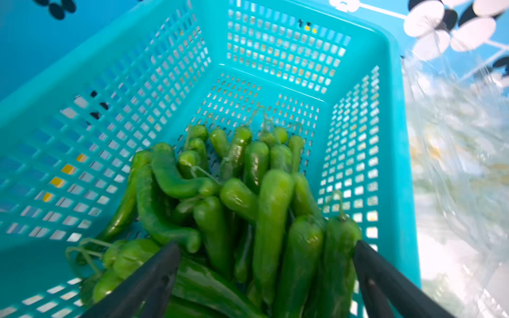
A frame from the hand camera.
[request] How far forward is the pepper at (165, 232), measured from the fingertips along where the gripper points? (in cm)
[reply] 2.8 cm along the approach axis.
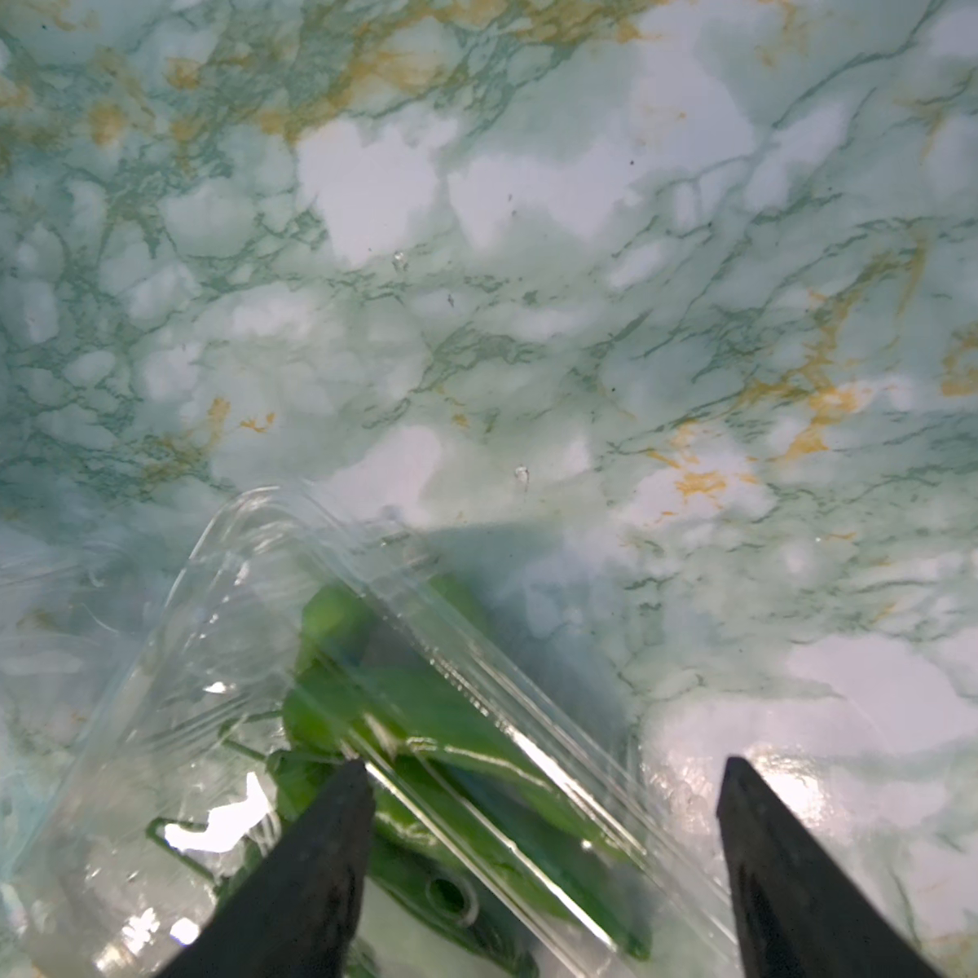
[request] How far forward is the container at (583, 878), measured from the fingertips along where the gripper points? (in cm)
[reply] 3.4 cm along the approach axis.
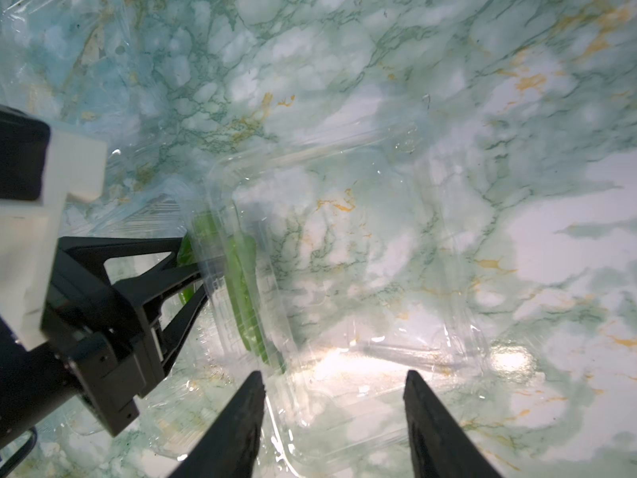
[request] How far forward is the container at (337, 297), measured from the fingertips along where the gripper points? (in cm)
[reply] 8.9 cm along the approach axis.
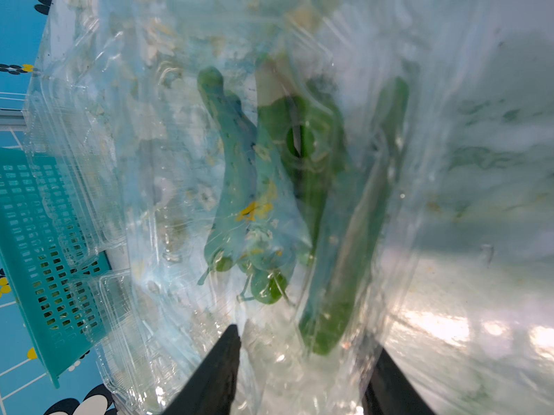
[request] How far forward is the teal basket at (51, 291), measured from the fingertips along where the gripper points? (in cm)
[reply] 18.8 cm along the approach axis.
